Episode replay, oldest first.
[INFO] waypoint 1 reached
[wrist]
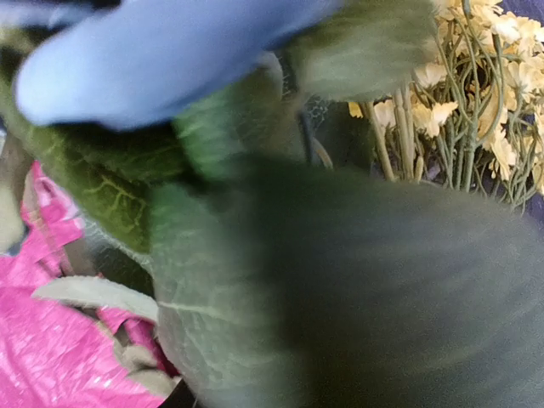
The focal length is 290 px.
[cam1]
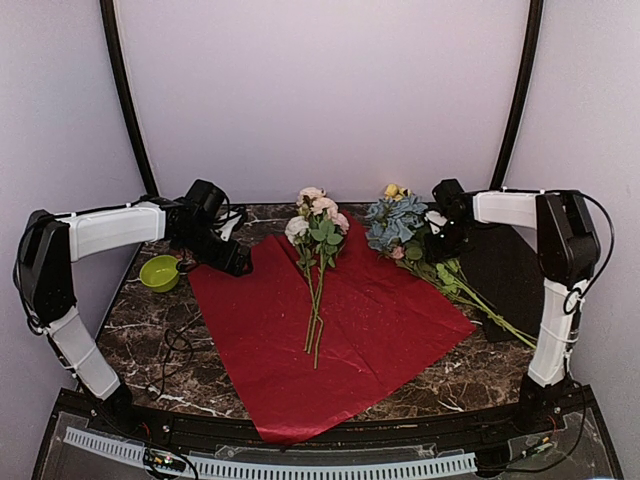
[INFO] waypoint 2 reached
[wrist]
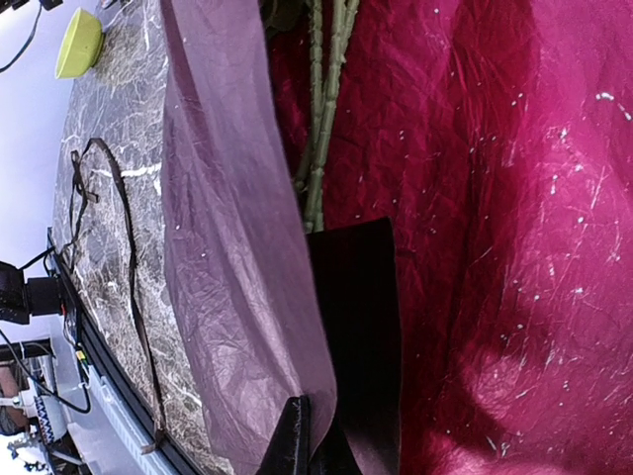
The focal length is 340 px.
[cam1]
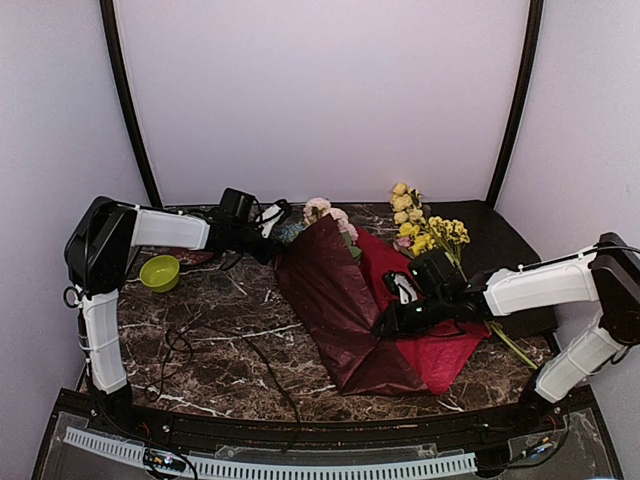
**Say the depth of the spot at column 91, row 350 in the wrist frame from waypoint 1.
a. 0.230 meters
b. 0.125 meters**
b

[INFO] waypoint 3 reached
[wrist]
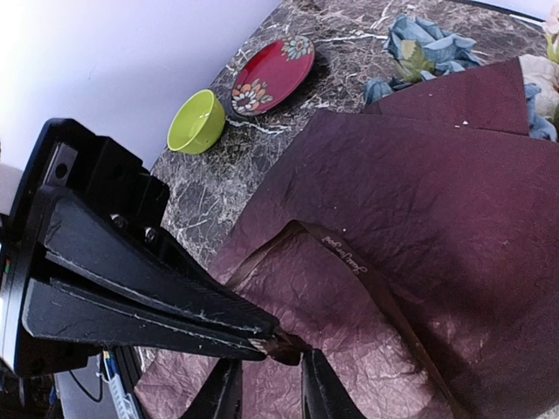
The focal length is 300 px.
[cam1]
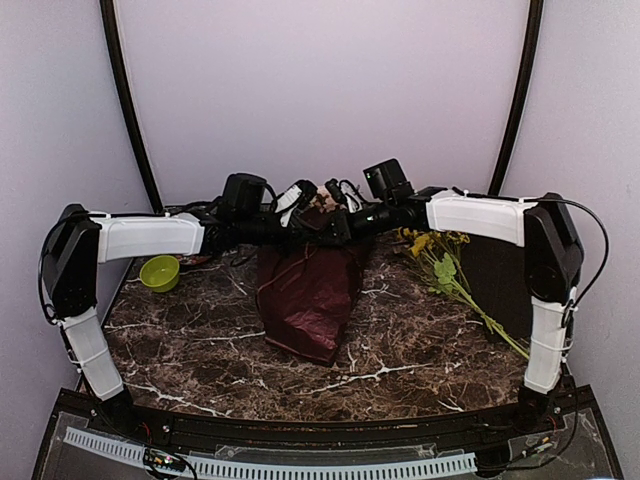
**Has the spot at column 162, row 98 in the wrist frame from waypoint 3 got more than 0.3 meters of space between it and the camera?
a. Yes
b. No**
a

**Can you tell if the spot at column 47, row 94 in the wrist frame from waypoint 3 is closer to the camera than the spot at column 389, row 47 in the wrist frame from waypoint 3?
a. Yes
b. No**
b

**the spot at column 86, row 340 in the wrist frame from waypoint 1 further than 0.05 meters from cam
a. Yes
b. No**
a

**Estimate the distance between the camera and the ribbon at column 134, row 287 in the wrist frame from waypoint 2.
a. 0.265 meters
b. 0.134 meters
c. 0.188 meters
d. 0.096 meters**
a

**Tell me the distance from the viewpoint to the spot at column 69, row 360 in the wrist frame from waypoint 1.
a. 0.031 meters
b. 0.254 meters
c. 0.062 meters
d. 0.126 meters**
d

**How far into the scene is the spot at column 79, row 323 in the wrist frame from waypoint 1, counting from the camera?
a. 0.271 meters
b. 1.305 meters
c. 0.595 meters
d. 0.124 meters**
d

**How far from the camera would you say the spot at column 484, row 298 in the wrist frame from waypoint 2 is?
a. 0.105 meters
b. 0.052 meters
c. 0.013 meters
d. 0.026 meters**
a

